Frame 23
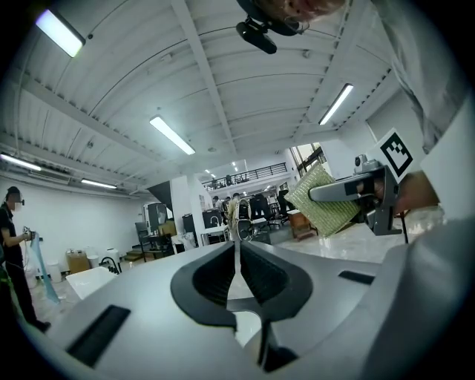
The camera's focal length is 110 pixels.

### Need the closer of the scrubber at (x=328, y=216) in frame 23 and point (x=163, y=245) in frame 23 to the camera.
scrubber at (x=328, y=216) in frame 23

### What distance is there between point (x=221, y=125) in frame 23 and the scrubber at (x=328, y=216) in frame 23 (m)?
2.38

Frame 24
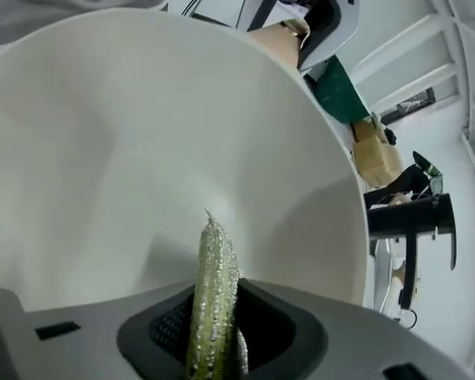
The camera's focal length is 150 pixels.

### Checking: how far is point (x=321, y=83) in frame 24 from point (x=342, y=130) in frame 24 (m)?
0.88

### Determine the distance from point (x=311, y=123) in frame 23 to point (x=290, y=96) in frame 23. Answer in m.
1.05

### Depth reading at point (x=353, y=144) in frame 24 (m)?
2.41

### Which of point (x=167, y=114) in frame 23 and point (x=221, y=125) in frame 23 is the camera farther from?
point (x=221, y=125) in frame 23

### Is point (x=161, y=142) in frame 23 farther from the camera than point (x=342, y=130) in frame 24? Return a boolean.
false

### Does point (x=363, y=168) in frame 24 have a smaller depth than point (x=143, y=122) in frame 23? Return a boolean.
false

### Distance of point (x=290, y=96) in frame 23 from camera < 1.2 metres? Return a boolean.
false

